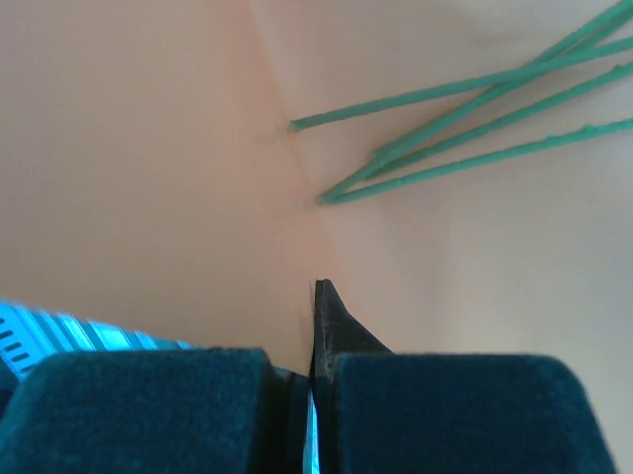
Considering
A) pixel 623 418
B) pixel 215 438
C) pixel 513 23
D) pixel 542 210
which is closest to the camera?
pixel 215 438

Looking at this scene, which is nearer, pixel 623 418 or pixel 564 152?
pixel 564 152

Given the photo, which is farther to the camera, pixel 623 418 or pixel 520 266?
pixel 623 418

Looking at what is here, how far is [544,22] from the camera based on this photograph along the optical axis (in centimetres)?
19.8

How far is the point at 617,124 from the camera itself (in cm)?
20.6

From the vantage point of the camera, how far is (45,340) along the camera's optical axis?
307 mm

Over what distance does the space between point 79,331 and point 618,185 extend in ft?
1.21

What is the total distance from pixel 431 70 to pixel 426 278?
4.74 inches

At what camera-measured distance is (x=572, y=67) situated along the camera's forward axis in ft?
0.67

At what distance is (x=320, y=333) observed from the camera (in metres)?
0.09

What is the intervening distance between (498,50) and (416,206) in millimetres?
91

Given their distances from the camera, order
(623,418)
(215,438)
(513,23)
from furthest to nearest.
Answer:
(623,418) > (513,23) > (215,438)

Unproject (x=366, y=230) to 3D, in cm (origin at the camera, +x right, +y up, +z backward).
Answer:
(3.1, 0.4, -24.9)

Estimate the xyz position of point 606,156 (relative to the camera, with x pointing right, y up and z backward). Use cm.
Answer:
(15.6, 4.3, -21.4)

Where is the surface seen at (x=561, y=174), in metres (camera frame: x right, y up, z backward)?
(0.135, 0.035, -0.220)

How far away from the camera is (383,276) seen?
25.5cm

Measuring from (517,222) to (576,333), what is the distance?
83 mm

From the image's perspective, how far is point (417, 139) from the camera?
225 millimetres

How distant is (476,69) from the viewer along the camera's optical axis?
0.21 m

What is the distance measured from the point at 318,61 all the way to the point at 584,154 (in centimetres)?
15.3

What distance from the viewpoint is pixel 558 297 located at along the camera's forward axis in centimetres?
24.1

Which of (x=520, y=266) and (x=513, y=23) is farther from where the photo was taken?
(x=520, y=266)

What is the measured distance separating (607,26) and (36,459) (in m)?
0.26
